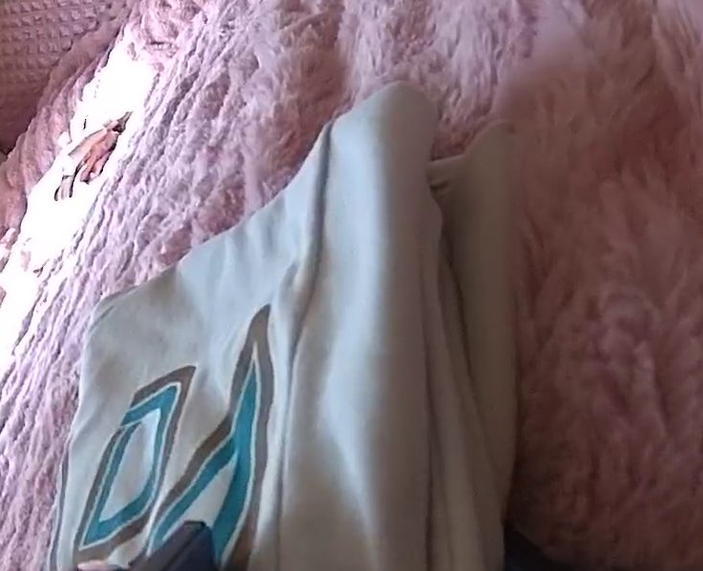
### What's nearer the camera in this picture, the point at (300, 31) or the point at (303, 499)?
It's the point at (303, 499).

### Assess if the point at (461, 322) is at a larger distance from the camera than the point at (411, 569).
yes

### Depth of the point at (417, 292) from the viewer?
Maybe 14.2 centimetres.

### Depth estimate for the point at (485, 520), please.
I'd estimate 12.0 centimetres.

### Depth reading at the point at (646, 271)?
I'd say 13.2 centimetres.

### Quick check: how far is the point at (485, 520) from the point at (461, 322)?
Somewhere around 4.7 centimetres.

